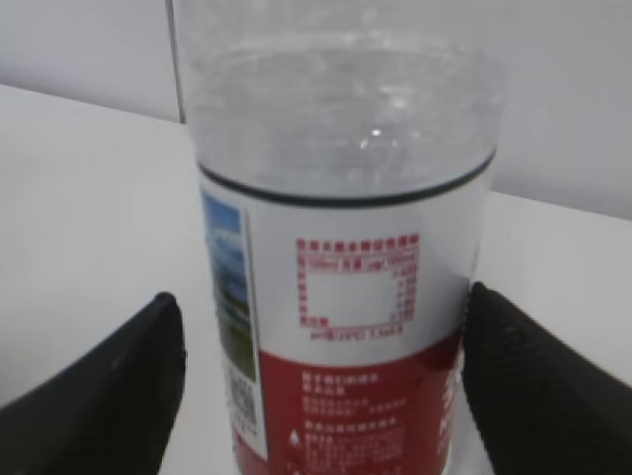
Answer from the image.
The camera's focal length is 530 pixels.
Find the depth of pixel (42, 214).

361 millimetres

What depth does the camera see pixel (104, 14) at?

473 millimetres

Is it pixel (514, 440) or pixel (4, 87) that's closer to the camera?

pixel (514, 440)

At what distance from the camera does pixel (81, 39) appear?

508 millimetres

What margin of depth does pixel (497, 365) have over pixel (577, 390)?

21 millimetres

